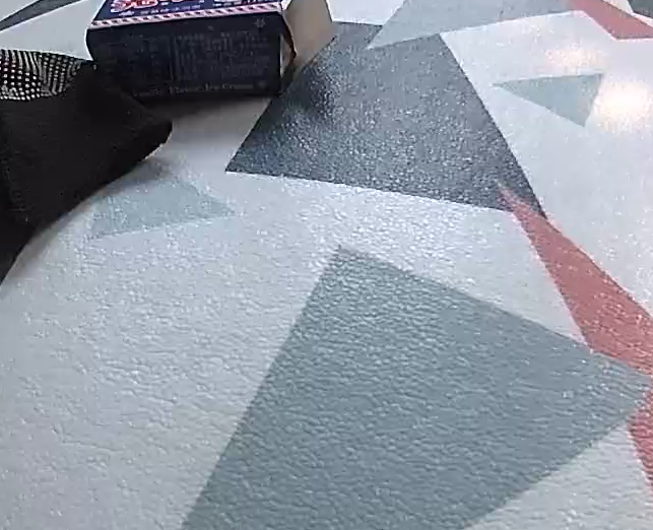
Pixel 516,309 vs pixel 465,12, which is nearer the lens? pixel 516,309
Is pixel 440,324 out past 4 inches from the camera? Write 1 for yes and 0 for no. 1
Depth reading at pixel 428,416? Measure in inches. Roughly is fine. Digits only. 6
Pixel 143,470 — depth? Measure in inches. Roughly is fine. Digits only. 6
how far pixel 428,416 from pixel 465,12
Measure in inches. Roughly is fine. Digits only. 10
Is pixel 636,146 at less than 14 inches from the camera? Write 1 for yes and 0 for no. 1
